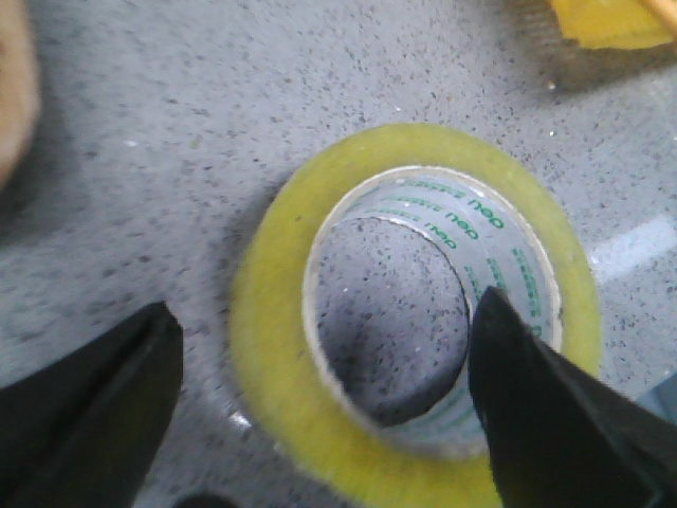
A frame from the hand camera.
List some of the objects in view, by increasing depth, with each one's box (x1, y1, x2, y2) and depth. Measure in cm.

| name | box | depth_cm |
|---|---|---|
| yellow plastic object | [230, 124, 601, 508] | 12.8 |
| yellow plastic object | [550, 0, 673, 50] | 21.1 |

